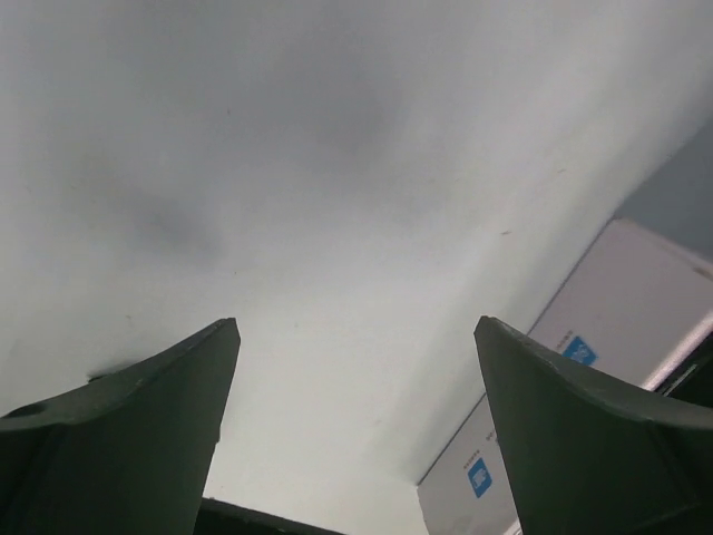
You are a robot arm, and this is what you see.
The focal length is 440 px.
Which is nearer to the camera, would you say: the surface at column 451, row 45 or the surface at column 198, row 351? Answer in a sentence.
The surface at column 198, row 351 is in front.

I'm wondering how far the surface at column 451, row 45 is from the surface at column 616, row 225. Tell me briefly.
Straight line: 4 inches.

Which is nearer in depth, the surface at column 537, row 336 or the surface at column 292, row 128? Tell me briefly.
Going with the surface at column 292, row 128.

distance the surface at column 383, row 418 and the surface at column 292, row 128
Tell me briefly.
Looks like 6 inches.

How far away does the surface at column 116, row 227 sit from the point where this was shot? Tell me briefly.
Estimated at 6 inches.

Looking at this photo, is the surface at column 616, row 225 or the surface at column 383, row 418 farther from where the picture was taken? Answer in a sentence.
The surface at column 383, row 418 is more distant.

Distance, the surface at column 116, row 227 to the surface at column 537, row 336? Tell me briefly.
~8 inches

